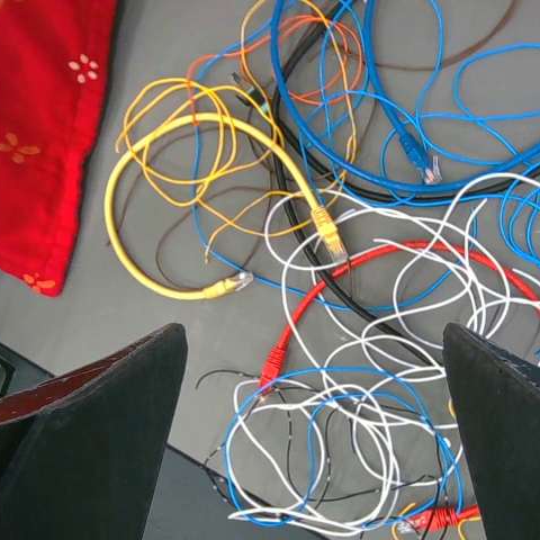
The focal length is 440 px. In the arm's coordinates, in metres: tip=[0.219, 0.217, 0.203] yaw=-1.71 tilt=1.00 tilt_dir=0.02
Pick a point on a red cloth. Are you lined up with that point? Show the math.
Red cloth: pixel (36, 59)
Spot straight below the gripper: (376, 326)
Offset right in the picture: about -0.272 m
Offset up in the picture: about 0.216 m
Picture right, in the arm's axes = (cos(yaw), sin(yaw)) = (cos(-1.71), sin(-1.71)) = (-0.139, -0.990)
Picture up, in the arm's axes = (-sin(yaw), cos(yaw)) = (0.990, -0.139)
Move = offset right * picture right + offset up * picture up = -0.272 * (-0.139, -0.990) + 0.216 * (0.990, -0.139) = (0.252, 0.239) m
New position = tip + move = (0.219, 0.217) + (0.252, 0.239) = (0.471, 0.456) m
Length of the move = sqrt(0.252^2 + 0.239^2) = 0.347 m
Lined up (within 0.02 m)? 0.347 >= 0.02, so no
